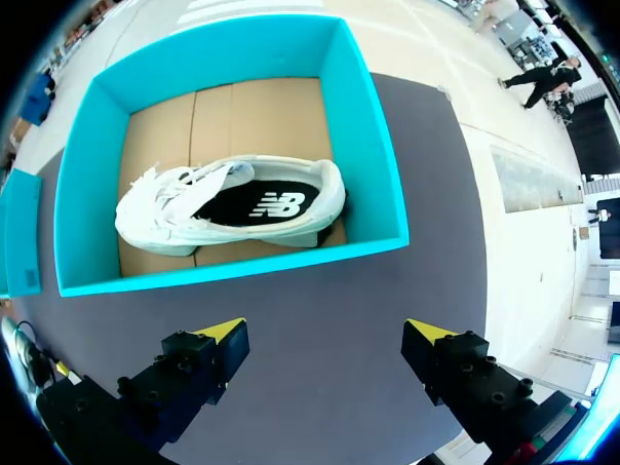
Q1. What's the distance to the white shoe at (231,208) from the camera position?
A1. Roughly 22.4cm

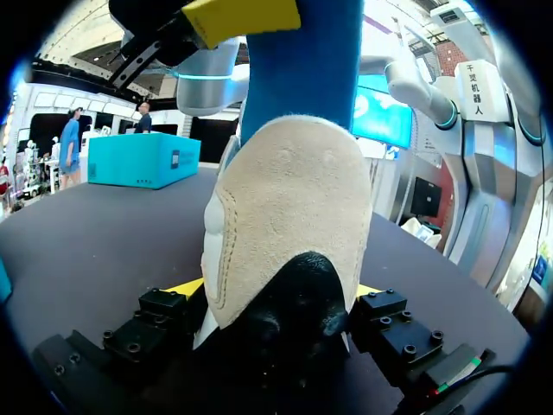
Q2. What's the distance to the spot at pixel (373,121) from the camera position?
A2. Roughly 122.1cm

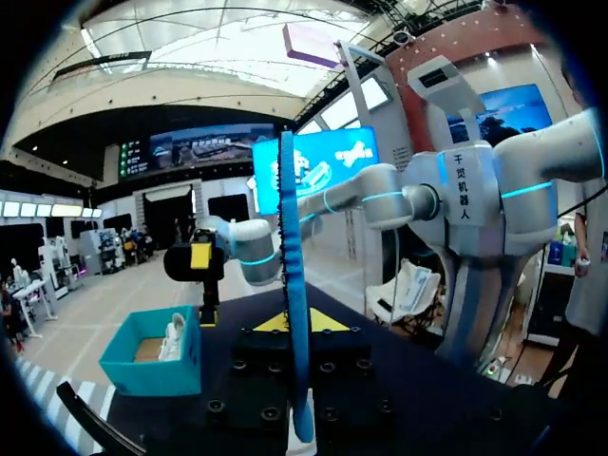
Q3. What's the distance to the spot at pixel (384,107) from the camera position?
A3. Roughly 245.8cm

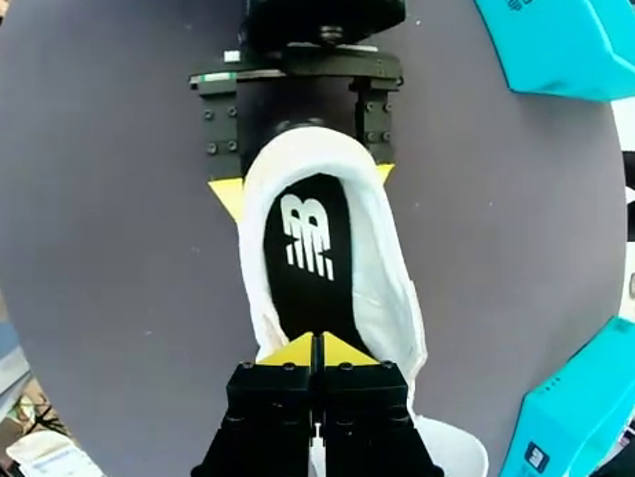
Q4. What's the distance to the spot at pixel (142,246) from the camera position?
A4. Roughly 21.0cm

